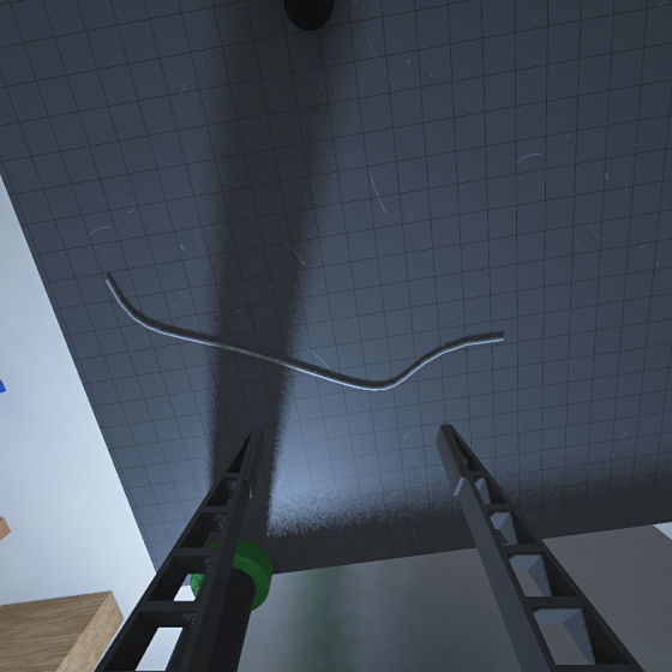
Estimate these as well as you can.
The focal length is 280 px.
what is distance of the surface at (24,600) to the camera 142.0 centimetres
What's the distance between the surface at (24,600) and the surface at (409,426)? 234.4 centimetres
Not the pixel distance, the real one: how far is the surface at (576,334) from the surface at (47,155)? 49.8 centimetres
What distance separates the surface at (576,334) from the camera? 27.4 centimetres
